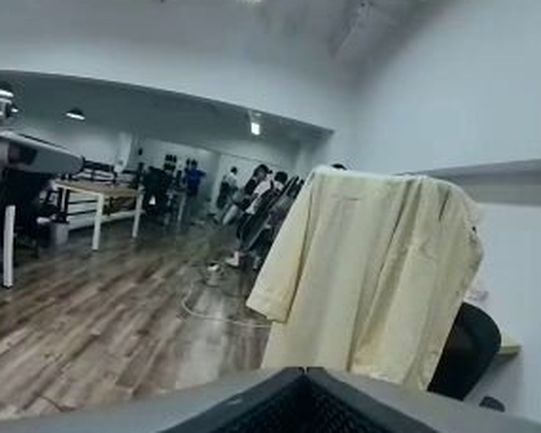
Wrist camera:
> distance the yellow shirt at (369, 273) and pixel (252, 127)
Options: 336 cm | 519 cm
519 cm
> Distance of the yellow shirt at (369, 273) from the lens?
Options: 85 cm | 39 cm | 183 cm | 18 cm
39 cm
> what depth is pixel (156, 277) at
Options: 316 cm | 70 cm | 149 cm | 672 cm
316 cm
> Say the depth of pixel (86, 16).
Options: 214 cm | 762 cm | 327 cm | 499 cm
327 cm
